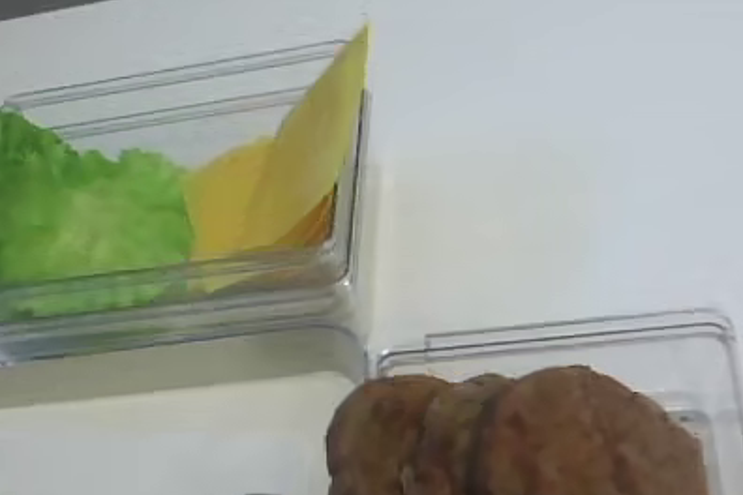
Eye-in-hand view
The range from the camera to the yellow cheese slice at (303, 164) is 414 mm.
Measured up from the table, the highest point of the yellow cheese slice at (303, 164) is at 78 mm.
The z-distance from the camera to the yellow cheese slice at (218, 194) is 454 mm.
